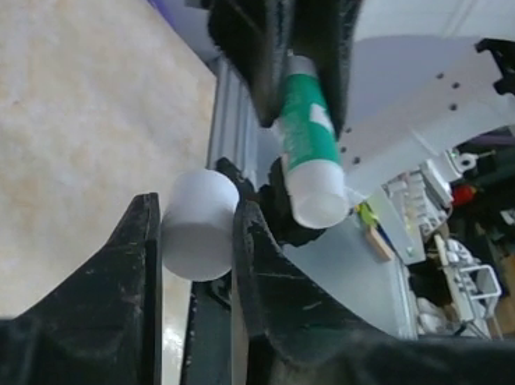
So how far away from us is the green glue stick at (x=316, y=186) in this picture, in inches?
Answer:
7.6 in.
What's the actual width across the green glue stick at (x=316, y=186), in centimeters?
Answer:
1.8 cm.
